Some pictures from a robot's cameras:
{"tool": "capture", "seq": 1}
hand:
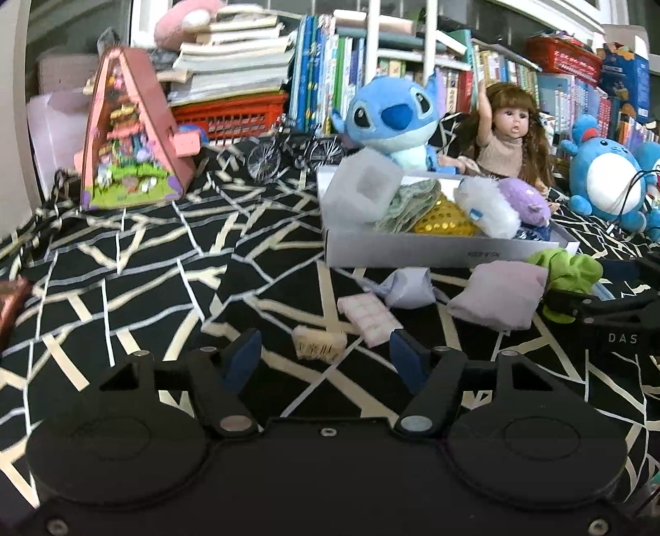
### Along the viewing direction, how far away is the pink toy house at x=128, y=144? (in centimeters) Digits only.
35.5

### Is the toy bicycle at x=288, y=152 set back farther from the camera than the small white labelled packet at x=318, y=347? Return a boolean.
true

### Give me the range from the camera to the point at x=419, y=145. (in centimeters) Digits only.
44.4

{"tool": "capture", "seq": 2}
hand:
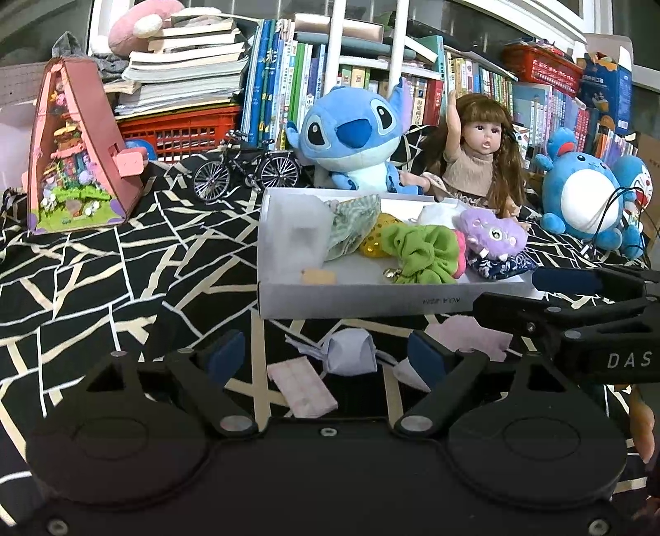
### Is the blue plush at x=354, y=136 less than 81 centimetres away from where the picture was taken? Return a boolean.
true

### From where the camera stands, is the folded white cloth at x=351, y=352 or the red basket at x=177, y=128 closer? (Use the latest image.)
folded white cloth

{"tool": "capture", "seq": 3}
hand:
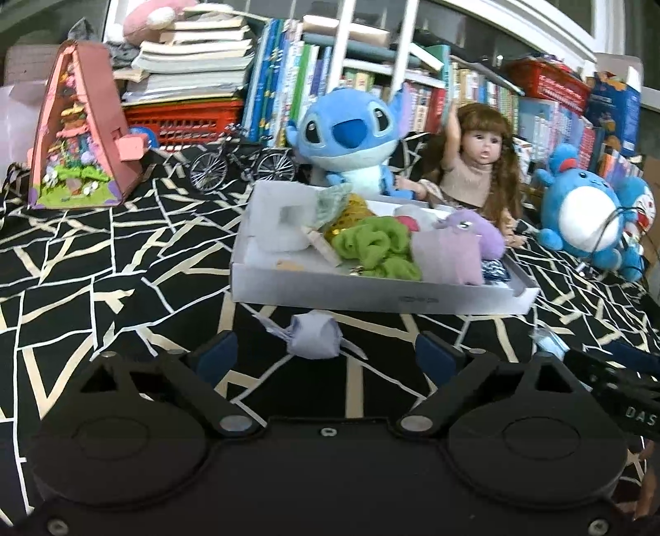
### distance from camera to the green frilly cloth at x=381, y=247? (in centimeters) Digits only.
26.7

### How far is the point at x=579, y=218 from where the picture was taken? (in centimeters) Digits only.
43.4

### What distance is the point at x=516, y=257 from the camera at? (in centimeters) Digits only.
41.8

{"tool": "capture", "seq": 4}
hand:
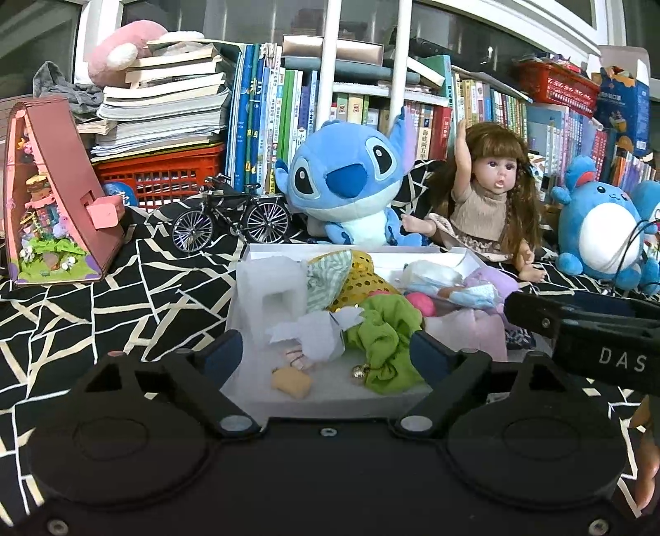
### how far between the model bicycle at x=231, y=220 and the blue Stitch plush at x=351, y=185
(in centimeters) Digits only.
18.5

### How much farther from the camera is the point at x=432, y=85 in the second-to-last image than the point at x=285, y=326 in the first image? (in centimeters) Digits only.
28.1

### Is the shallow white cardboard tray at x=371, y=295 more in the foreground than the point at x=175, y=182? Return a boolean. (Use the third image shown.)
true

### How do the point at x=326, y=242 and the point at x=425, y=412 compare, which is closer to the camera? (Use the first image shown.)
point at x=425, y=412

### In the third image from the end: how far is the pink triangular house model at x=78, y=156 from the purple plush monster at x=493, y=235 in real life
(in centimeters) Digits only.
51.5

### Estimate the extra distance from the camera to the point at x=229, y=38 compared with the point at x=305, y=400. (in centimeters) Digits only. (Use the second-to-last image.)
22.2

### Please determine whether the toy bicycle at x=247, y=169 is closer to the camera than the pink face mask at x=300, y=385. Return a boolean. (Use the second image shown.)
false

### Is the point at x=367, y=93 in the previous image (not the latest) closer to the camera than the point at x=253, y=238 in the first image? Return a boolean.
false

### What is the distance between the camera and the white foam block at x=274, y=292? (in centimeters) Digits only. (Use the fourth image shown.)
24.2

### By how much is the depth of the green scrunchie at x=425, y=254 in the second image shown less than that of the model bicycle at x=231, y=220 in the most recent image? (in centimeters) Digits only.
16.7

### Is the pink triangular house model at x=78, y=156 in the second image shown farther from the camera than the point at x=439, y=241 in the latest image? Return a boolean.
false

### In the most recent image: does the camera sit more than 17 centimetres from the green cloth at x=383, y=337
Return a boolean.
true

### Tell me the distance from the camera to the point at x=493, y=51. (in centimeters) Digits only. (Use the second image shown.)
63.5

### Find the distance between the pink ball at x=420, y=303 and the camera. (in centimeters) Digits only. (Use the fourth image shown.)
24.6

